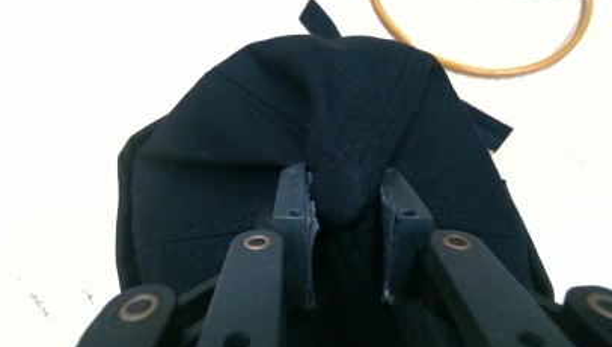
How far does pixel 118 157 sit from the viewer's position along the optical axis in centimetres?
19.2

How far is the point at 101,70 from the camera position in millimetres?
216

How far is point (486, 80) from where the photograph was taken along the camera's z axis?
213 millimetres

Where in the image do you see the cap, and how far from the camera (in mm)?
(317, 119), 122 mm

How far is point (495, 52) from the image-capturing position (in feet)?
0.717

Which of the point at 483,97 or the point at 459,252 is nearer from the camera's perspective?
the point at 459,252

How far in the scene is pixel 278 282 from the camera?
2.39 inches

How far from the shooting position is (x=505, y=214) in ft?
0.388

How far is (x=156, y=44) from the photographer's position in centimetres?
22.1

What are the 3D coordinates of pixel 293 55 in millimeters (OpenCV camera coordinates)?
(-6, -51, 142)

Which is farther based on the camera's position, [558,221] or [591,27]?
[591,27]

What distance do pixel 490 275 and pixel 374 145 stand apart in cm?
6.2

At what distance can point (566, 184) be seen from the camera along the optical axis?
19.3 centimetres

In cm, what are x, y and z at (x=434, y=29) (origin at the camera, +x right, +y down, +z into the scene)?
(8.9, -9.9, 22.4)

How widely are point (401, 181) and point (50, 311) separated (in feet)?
0.640

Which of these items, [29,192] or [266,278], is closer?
[266,278]

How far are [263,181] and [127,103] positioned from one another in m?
0.136

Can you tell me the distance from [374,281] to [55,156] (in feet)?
0.680
